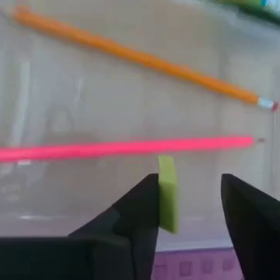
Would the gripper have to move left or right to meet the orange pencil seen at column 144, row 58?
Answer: Left
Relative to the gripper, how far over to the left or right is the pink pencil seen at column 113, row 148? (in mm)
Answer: Left by 43 millimetres
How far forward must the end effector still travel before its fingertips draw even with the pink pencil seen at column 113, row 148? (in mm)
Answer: 40 millimetres
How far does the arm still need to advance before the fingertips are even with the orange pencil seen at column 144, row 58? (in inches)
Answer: 2.6 inches
